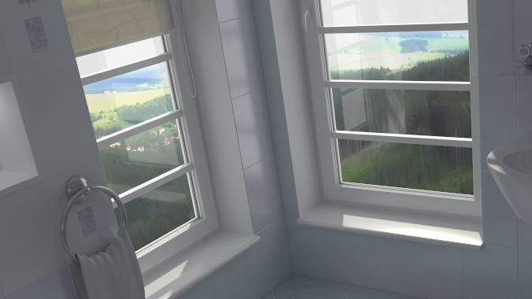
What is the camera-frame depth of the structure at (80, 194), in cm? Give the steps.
Opposite edges: (77, 174), (77, 261)
True size parallel to the image plane ≈ 31.3 cm
Size in the image = 261 − 174 = 87 px
Focal length ≈ 700 px
Depth = focal length × true size / size in the image = 700 × 31.3 / 87 = 251.8 cm
